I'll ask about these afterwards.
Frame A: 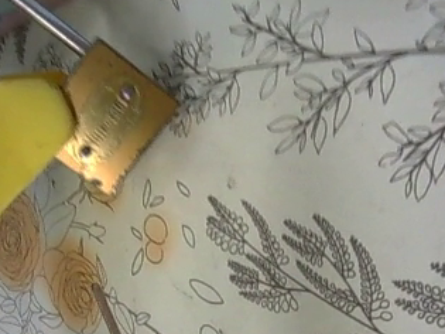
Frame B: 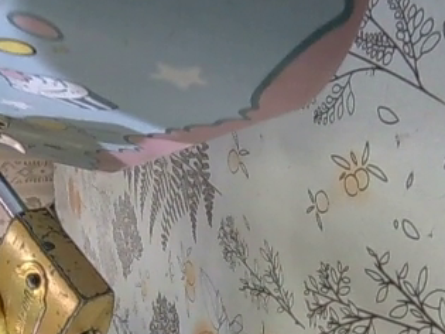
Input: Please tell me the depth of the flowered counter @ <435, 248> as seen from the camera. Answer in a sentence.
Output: The camera sees the flowered counter @ <435, 248> at a depth of 10.7 cm.
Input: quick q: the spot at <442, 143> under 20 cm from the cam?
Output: yes
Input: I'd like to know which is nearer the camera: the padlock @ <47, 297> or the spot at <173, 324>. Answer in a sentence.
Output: Of the padlock @ <47, 297> and the spot at <173, 324>, the lower depth value goes to the padlock @ <47, 297>.
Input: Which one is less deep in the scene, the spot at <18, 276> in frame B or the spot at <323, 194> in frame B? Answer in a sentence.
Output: Looking at the spot at <18, 276> in frame B and the spot at <323, 194> in frame B, what sits nearer the lens is the spot at <18, 276> in frame B.
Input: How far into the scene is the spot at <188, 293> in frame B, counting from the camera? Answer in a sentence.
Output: The spot at <188, 293> in frame B has a depth from the camera of 23.5 cm.
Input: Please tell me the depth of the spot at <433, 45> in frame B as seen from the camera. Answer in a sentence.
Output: The z-distance from the camera to the spot at <433, 45> in frame B is 10.7 cm.
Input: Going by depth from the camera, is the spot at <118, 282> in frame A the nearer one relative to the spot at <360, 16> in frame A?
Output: no
